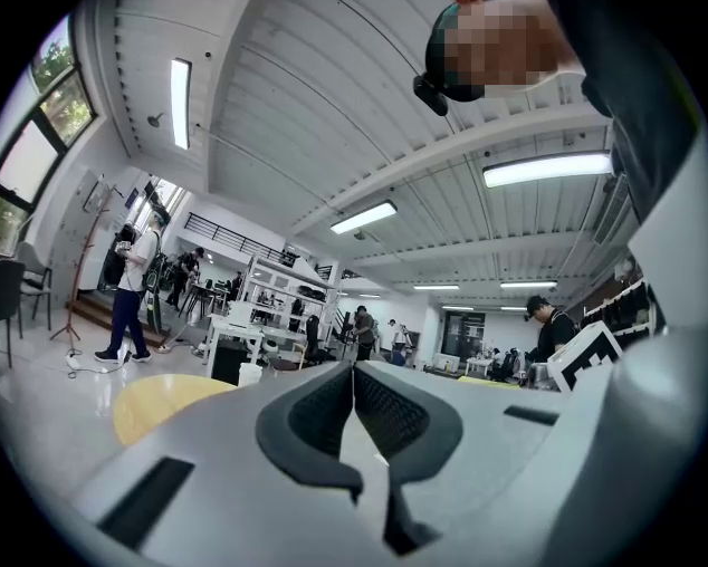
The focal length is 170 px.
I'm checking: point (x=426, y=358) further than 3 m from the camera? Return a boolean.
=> true
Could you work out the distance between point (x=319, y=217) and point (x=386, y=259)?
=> 2.03 m
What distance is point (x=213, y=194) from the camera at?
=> 2.44 m
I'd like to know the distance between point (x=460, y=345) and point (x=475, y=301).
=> 1.70 m
